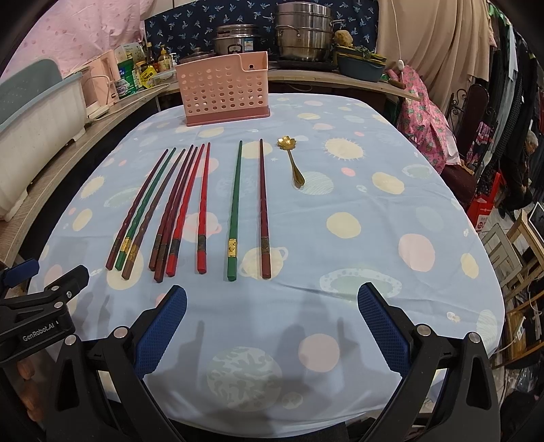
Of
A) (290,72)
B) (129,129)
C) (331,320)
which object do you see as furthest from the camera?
(290,72)

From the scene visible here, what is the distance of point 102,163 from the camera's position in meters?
0.34

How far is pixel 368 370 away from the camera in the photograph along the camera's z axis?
116 mm

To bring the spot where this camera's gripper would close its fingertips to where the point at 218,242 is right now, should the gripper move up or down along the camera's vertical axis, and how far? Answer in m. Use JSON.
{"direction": "up", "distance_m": 0.023}

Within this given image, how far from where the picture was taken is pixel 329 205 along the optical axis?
223 mm

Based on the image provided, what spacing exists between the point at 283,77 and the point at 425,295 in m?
0.79

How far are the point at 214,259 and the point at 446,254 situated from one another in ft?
0.80

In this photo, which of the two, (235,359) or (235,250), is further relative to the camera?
(235,250)

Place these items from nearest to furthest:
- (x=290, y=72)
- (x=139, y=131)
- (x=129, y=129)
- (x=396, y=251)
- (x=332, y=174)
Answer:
(x=396, y=251) < (x=332, y=174) < (x=139, y=131) < (x=129, y=129) < (x=290, y=72)

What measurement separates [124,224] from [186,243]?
4.03 inches

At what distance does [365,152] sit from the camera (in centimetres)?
29.6

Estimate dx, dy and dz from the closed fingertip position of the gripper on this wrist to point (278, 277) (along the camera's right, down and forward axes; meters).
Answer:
(0.003, 0.004, 0.042)

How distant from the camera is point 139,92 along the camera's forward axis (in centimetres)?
58.4

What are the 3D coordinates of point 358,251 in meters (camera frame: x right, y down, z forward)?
(0.079, 0.021, 0.184)

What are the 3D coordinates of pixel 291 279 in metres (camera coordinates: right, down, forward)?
(0.015, 0.042, 0.170)

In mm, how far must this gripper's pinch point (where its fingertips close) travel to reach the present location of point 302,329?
45

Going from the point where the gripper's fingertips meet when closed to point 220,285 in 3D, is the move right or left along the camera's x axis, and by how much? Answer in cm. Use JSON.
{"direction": "left", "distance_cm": 4.5}

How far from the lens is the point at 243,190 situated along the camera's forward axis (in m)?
0.24

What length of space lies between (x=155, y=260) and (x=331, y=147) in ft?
0.94

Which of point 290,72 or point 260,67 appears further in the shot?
point 290,72

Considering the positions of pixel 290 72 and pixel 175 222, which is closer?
pixel 175 222

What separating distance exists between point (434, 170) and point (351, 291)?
0.29 metres

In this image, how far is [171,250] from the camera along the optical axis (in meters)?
0.19

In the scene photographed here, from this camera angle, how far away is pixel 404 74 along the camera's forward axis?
0.75 meters

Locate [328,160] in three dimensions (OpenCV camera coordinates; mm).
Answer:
(78, -95, 280)

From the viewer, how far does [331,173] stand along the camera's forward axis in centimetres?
26.1

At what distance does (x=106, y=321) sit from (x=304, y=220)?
22.5cm
